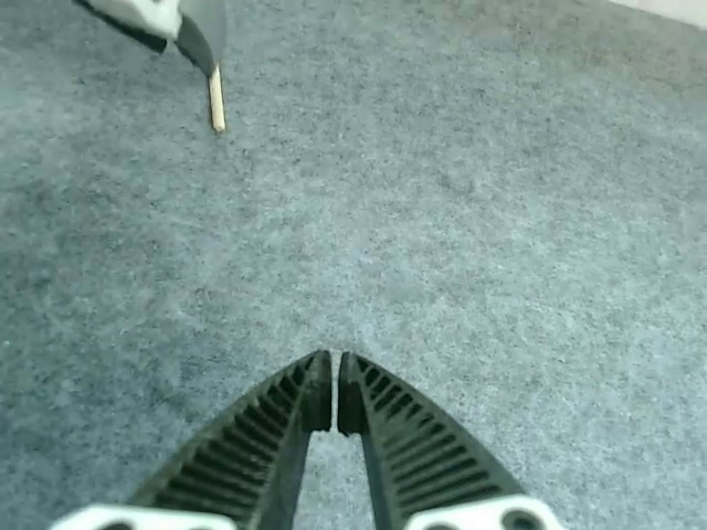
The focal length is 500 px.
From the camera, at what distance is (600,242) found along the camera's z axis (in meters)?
0.26

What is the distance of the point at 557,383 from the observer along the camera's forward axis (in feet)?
0.68

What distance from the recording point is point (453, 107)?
0.952ft

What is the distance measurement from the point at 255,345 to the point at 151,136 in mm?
115

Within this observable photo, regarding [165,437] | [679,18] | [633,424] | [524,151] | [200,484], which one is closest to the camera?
[200,484]

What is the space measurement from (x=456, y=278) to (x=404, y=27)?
0.626 feet

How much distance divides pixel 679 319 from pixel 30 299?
0.917ft

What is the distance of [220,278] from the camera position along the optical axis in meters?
0.20

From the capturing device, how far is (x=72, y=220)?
0.20m

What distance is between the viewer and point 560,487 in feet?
0.61

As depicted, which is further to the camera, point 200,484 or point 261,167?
point 261,167

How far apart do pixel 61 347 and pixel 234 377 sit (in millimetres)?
59

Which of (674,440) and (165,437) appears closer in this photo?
(165,437)

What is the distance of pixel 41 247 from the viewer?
18.8 centimetres

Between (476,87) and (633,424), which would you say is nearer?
(633,424)

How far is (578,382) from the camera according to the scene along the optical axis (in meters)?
0.21

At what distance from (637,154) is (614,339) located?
0.459ft

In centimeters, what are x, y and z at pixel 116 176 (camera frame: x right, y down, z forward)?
(-10.6, -3.8, 21.4)

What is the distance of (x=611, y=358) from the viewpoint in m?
0.22

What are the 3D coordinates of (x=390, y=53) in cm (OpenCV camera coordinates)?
(1.5, -13.0, 30.6)

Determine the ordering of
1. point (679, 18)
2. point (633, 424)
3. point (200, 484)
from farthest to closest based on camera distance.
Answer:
point (679, 18) > point (633, 424) > point (200, 484)

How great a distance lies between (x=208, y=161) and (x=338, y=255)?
2.97 inches

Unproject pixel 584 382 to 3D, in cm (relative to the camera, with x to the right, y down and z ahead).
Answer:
(9.2, 4.9, 21.1)
